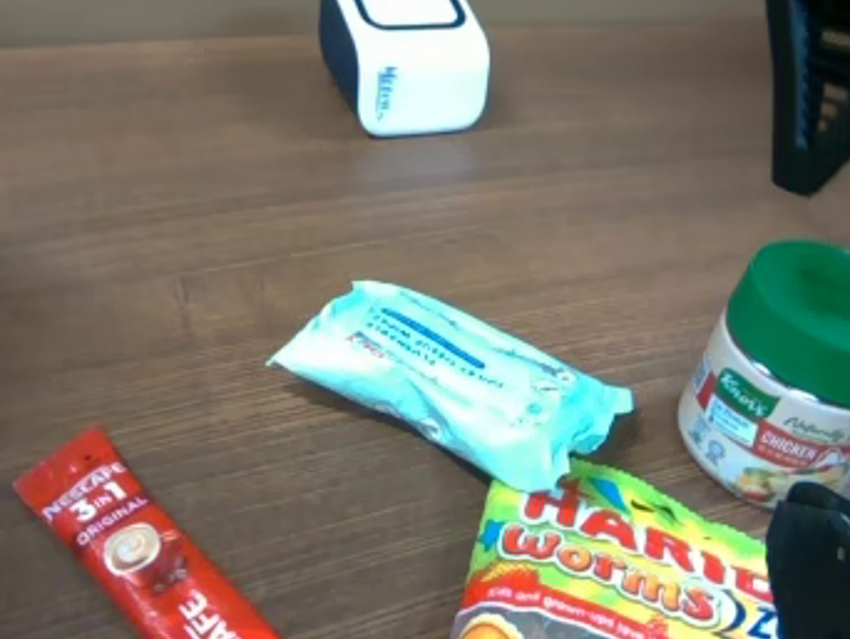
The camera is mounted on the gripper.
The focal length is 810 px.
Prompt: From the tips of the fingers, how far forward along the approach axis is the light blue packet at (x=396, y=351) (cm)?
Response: Something like 20.0 centimeters.

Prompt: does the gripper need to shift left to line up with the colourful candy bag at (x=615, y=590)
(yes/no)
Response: No.

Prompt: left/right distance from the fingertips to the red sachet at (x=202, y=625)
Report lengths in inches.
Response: Roughly 2.0 inches to the left for the red sachet at (x=202, y=625).

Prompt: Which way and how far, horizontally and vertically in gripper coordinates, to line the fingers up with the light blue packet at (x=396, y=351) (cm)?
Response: The alignment correction needed for the light blue packet at (x=396, y=351) in the gripper's frame is 1.0 centimeters to the right and 10.9 centimeters down.

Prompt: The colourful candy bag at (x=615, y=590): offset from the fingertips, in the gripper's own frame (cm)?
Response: Measured from the fingertips in the gripper's frame, the colourful candy bag at (x=615, y=590) lies 7.4 centimeters to the right, 13.0 centimeters down and 10.2 centimeters forward.

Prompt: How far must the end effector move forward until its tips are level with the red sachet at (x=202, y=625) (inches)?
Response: About 3.7 inches along the axis.

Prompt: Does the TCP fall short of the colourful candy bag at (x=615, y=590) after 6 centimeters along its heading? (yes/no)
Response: Yes.

